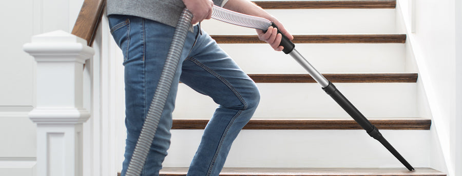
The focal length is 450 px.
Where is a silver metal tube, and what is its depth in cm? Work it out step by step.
Pixel: (309, 69)
Edges: (292, 51), (327, 85)
Apparent span = √((327 − 292)² + (85 − 51)²) = 49 px
Real span ≈ 17.7 cm
Distance from the camera = focal length × real span ÷ apparent span = 450 × 17.7 ÷ 49 = 162.6 cm
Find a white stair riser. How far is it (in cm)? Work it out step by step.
Pixel: (307, 148)
Edges: (170, 148), (428, 150)
Apparent span = √((428 − 170)² + (150 − 148)²) = 258 px
Real span ≈ 107.4 cm
Distance from the camera = focal length × real span ÷ apparent span = 450 × 107.4 ÷ 258 = 187.3 cm
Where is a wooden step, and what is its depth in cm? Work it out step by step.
Pixel: (313, 124)
Edges: (172, 126), (430, 124)
Apparent span = √((430 − 172)² + (126 − 124)²) = 258 px
Real span ≈ 106.4 cm
Distance from the camera = focal length × real span ÷ apparent span = 450 × 106.4 ÷ 258 = 185.6 cm
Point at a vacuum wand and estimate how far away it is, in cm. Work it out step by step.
Pixel: (339, 98)
Edges: (271, 24), (411, 170)
Apparent span = √((411 − 271)² + (170 − 24)²) = 202 px
Real span ≈ 74.6 cm
Distance from the camera = focal length × real span ÷ apparent span = 450 × 74.6 ÷ 202 = 166.2 cm
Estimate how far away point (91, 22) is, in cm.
136.5
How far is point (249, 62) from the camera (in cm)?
225.7
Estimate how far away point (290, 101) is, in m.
2.060
